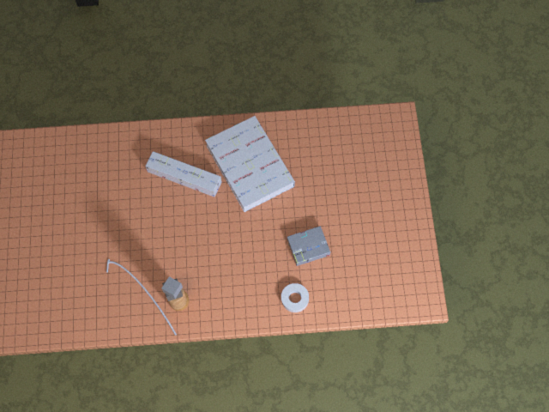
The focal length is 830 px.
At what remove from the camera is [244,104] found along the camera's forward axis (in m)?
3.227

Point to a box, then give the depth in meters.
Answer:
[184, 173], 2.125 meters

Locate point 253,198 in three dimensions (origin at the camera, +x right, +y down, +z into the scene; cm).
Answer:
(-5.3, -1.9, 210.4)

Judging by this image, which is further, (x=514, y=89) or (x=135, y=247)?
(x=514, y=89)

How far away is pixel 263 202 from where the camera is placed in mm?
2135

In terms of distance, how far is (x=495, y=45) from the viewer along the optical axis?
3317 millimetres

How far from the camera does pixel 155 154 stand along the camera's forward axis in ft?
7.042

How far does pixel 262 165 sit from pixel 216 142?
13.8 cm

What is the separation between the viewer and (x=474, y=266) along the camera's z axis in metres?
2.973

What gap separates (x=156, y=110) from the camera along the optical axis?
3220mm

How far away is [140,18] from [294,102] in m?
0.740

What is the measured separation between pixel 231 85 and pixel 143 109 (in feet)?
1.165

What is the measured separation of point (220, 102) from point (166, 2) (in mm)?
524

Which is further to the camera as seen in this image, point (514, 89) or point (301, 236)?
point (514, 89)

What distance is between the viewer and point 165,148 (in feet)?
7.204

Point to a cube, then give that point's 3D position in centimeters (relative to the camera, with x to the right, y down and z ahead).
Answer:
(171,287), at (-23.3, 18.6, 188.1)

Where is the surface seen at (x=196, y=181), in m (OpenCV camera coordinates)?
(-0.201, -0.063, 2.116)

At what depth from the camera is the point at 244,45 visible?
3.325m
